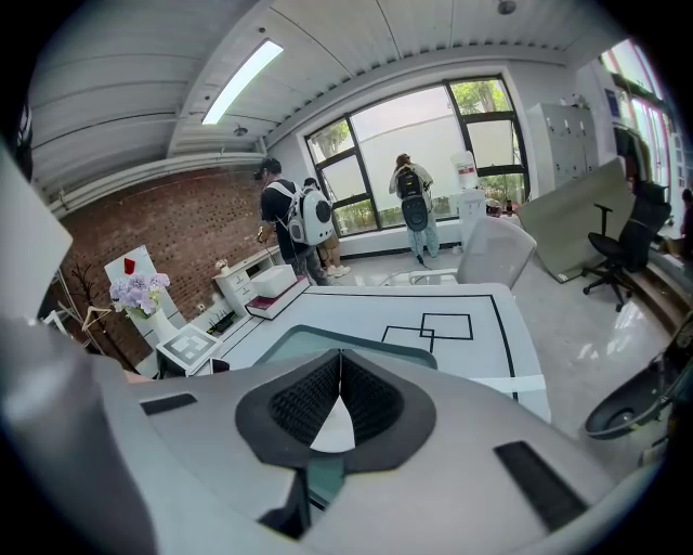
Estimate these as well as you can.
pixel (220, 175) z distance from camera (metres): 2.36
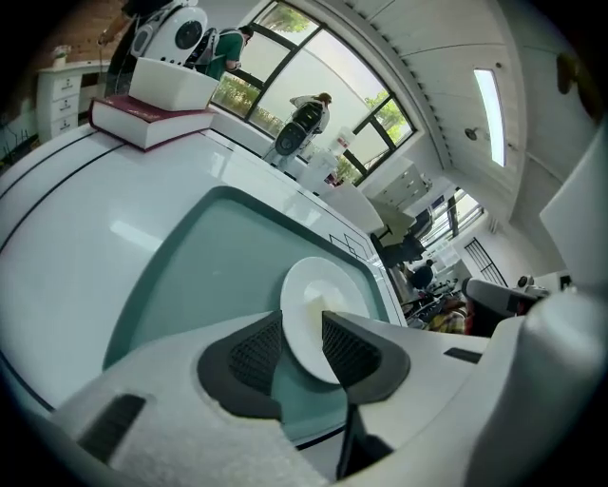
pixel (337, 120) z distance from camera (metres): 2.16
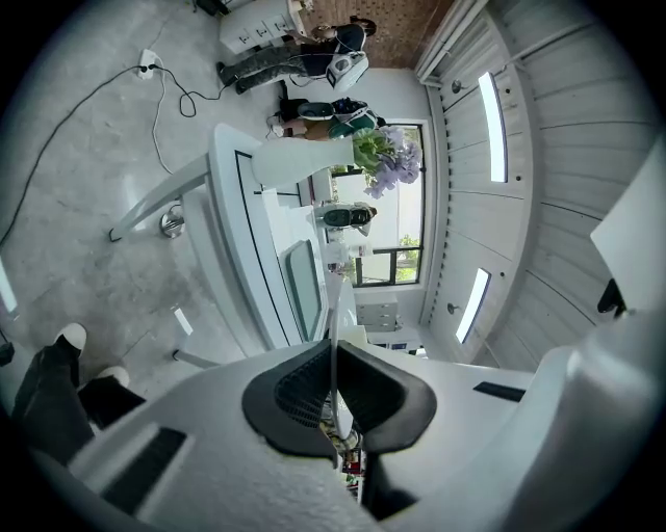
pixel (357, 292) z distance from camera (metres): 3.71
